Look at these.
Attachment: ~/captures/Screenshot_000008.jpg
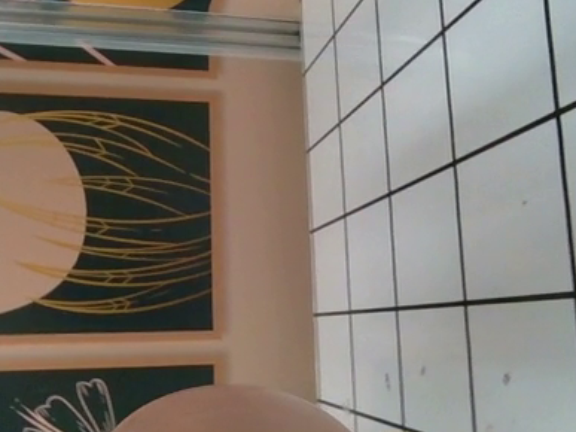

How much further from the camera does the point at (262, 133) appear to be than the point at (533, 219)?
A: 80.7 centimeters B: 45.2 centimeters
B
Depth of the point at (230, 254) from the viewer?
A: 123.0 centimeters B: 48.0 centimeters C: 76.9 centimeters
C
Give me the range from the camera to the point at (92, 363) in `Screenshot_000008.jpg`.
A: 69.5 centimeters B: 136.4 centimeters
A
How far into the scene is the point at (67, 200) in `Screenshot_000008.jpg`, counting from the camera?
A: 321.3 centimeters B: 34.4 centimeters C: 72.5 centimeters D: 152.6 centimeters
C
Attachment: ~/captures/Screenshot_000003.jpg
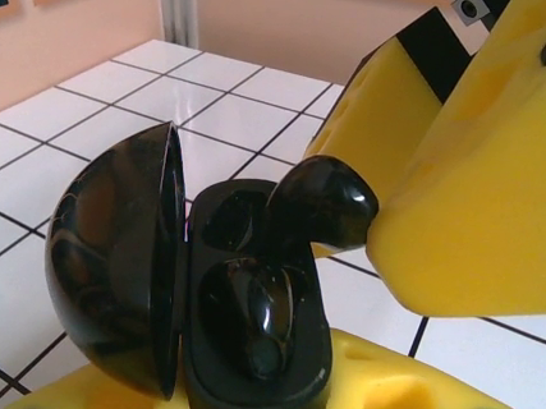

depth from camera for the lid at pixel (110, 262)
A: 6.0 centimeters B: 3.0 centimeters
A
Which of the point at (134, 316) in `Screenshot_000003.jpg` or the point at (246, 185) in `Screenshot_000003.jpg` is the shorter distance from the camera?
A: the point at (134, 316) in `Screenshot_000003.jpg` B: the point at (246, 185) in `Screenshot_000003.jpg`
A
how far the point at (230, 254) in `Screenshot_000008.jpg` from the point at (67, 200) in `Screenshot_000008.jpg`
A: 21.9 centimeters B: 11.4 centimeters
A
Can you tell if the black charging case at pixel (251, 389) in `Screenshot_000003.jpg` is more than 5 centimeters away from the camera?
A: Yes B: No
A
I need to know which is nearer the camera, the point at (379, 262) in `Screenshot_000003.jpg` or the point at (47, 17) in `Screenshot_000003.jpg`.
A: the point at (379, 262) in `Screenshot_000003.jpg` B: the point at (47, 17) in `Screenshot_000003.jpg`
A
